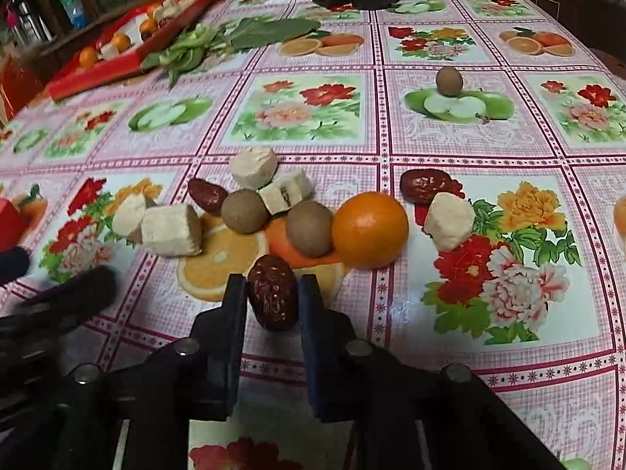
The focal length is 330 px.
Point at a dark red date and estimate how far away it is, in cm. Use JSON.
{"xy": [272, 298], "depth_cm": 10.7}
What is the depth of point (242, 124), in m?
0.222
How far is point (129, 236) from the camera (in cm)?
16.2
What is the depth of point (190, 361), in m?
0.069
